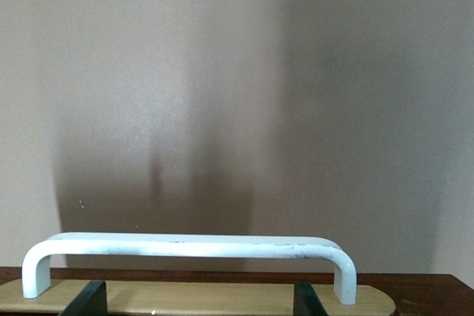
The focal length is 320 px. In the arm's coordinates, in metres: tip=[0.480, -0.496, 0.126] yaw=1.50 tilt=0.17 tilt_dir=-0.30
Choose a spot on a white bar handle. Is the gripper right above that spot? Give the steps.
White bar handle: at (189, 247)
Where the gripper would land: (201, 291)
Gap right in the image ≈ -0.004 m
Gap up in the image ≈ 0.027 m
Image right, in the arm's axes = (cos(yaw), sin(yaw)) = (cos(1.50), sin(1.50)) = (0.071, 0.997)
Image up, in the arm's axes = (-sin(yaw), cos(yaw)) = (-0.997, 0.071)
Move = gap right × image right + gap up × image up = -0.004 × (0.071, 0.997) + 0.027 × (-0.997, 0.071) = (-0.027, -0.002) m
Target = tip + move = (0.480, -0.496) + (-0.027, -0.002) = (0.453, -0.498) m
Length of the move = √((-0.027)² + (-0.002)²) = 0.027 m
Lined up (within 0.02 m)? 0.027 ≥ 0.02, so no
